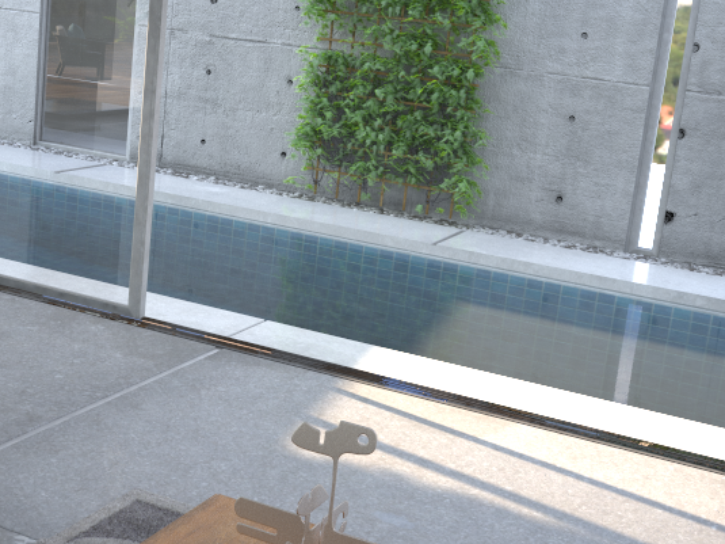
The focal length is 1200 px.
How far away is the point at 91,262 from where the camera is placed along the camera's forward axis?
20.5 ft

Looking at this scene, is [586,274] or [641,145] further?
[641,145]

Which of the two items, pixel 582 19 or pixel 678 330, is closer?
pixel 678 330

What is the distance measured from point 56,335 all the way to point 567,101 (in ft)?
16.2

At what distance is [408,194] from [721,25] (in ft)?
8.89

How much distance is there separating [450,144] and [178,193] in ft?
7.32

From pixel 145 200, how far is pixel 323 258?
246 centimetres

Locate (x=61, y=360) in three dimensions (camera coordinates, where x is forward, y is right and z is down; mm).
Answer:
(5426, -1377, 404)

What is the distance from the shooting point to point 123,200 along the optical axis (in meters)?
6.10

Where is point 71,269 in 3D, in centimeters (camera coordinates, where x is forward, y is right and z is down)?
(630, -155, -1)

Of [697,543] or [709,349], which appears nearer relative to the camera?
[697,543]

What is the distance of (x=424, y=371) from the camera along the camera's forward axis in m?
5.91

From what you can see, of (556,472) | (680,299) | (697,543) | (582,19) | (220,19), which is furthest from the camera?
(220,19)

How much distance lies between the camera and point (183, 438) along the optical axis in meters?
4.70

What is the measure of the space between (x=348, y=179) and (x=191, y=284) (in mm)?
3123

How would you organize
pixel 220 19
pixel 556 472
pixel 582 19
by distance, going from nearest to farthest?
pixel 556 472 < pixel 582 19 < pixel 220 19

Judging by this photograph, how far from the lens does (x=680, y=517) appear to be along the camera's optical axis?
456cm

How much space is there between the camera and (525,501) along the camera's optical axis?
4521mm

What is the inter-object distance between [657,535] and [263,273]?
3.85 meters

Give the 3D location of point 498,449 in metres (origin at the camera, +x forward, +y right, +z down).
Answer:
(5.00, 0.55, 0.72)

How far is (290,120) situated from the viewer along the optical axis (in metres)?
10.2

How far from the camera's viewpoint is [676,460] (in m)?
5.11

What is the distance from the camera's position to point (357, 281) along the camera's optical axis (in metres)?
7.79
